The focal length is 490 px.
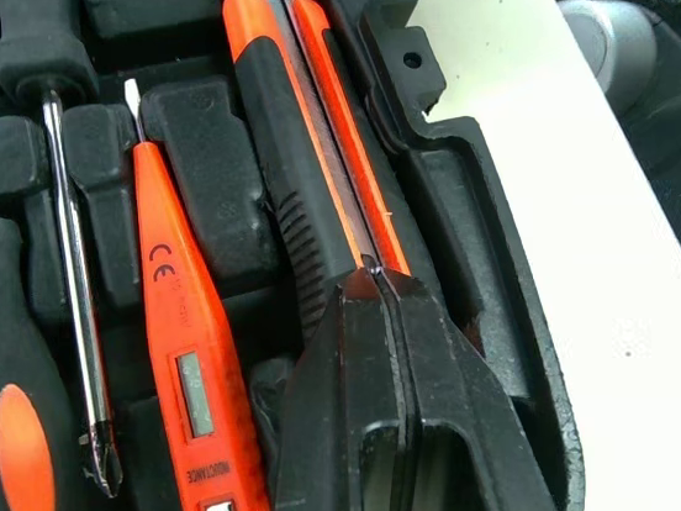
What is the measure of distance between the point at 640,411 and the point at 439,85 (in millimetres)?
105

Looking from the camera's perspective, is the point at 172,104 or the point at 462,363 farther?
the point at 172,104

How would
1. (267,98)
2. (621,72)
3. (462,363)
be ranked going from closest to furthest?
(462,363) → (267,98) → (621,72)

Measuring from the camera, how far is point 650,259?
0.15 m

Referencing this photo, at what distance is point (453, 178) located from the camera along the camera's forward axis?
0.12m

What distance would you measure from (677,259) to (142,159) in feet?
0.51

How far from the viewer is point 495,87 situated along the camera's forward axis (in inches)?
6.23

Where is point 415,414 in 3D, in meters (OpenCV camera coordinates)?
(0.009, 0.020, 0.060)

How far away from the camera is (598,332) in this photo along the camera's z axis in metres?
0.14

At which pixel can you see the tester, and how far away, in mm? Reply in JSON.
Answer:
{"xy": [181, 370], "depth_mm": 101}

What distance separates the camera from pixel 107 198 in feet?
0.37

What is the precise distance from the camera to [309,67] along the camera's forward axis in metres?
0.13

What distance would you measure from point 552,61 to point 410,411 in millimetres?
149

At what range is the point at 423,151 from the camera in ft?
0.40

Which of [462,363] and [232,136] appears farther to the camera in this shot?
[232,136]

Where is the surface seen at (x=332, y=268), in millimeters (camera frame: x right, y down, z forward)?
(-2, 3, 105)

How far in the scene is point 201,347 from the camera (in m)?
0.10

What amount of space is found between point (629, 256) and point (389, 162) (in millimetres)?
81
